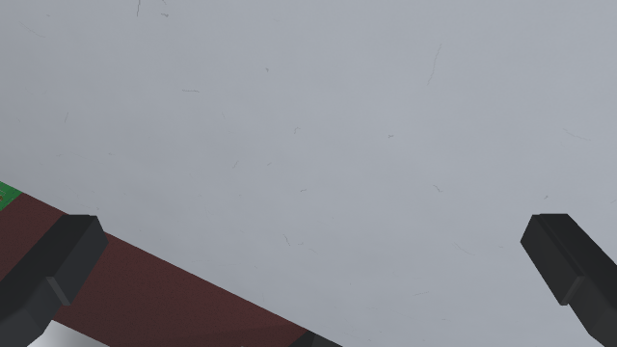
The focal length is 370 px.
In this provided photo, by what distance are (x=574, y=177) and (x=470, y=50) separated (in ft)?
0.240

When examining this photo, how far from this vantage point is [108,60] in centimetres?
18.9

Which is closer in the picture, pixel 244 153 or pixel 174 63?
pixel 174 63

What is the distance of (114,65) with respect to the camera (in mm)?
190

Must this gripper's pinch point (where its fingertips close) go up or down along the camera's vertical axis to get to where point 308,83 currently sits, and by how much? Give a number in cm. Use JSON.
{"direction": "up", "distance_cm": 5.3}

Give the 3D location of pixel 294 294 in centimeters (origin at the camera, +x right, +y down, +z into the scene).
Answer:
(-1.2, 10.0, 30.5)

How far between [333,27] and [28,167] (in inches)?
11.23

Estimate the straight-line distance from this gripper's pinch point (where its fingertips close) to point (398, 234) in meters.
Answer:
0.133

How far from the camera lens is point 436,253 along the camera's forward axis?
214 mm

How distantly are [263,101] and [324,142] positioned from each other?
0.035m

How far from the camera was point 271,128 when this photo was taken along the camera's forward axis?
187 mm

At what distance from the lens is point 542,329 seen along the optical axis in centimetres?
23.3

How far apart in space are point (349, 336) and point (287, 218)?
159mm

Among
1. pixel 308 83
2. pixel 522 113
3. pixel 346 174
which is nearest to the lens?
pixel 522 113

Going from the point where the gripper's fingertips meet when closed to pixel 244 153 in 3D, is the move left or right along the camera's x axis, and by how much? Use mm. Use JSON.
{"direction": "left", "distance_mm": 37}

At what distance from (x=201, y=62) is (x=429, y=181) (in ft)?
0.402

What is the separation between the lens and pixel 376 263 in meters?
0.239

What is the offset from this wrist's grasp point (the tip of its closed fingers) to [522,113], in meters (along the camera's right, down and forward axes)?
(0.081, -0.037, 0.049)

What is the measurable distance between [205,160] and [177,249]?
0.129m

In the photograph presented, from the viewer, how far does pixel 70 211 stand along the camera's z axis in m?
0.329

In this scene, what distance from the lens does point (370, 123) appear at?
16.6 centimetres

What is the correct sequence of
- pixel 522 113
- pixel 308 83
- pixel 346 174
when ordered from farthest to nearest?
pixel 346 174, pixel 308 83, pixel 522 113

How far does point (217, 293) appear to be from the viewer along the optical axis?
197.7 cm

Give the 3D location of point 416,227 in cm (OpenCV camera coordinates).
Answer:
(6.0, 3.0, 20.4)

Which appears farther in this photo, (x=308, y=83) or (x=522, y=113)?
(x=308, y=83)

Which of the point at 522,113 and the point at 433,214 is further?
the point at 433,214

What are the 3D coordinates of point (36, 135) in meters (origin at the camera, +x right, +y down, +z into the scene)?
(-0.192, -0.027, 0.260)
